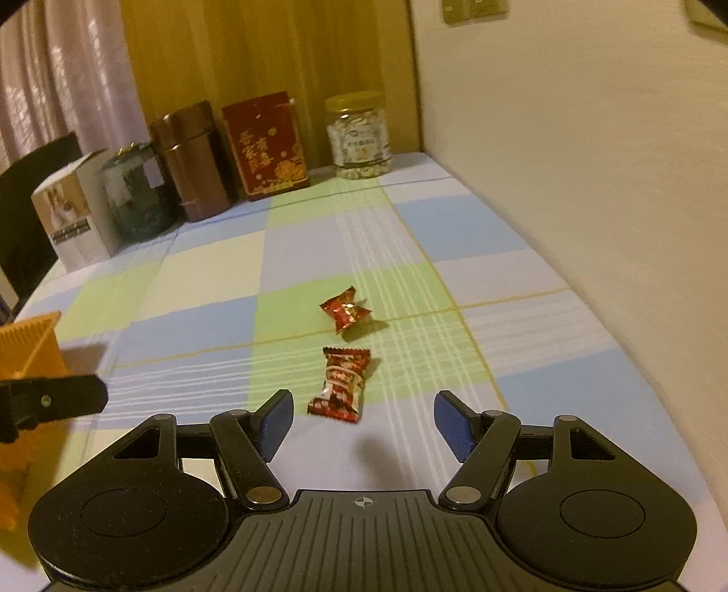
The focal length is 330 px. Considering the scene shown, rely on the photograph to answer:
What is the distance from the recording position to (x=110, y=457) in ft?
0.19

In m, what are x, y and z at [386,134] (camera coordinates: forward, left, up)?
(0.502, -0.039, 0.295)

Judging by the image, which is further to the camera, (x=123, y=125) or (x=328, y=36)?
(x=123, y=125)

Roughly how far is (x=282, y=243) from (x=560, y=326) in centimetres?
32.1

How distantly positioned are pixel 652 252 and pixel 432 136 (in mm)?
477

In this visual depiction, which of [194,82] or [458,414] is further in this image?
[194,82]

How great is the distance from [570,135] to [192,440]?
12.87 inches

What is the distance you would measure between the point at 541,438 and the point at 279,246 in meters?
0.37

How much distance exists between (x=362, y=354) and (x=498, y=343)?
0.344 ft

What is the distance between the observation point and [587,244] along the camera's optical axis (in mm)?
247

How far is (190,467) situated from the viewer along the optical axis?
7.04 inches

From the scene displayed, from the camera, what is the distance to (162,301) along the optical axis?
361mm

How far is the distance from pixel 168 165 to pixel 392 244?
1.320 ft

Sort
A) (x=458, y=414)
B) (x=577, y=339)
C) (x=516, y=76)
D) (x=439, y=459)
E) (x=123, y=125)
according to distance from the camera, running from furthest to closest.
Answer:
1. (x=123, y=125)
2. (x=516, y=76)
3. (x=577, y=339)
4. (x=439, y=459)
5. (x=458, y=414)

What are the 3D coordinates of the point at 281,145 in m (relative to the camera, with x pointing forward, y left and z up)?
(0.478, 0.126, 0.266)

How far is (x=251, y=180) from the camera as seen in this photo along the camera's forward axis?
19.84 inches

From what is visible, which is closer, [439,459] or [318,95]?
[439,459]

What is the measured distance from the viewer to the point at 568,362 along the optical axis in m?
0.22

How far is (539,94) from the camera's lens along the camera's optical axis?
0.24 m

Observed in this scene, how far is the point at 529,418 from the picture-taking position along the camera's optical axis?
0.20 metres

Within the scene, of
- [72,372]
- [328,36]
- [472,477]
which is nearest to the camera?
[472,477]

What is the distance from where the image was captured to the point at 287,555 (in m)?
0.04

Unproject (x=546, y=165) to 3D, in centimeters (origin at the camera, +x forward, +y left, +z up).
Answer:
(27.3, -17.9, 14.5)
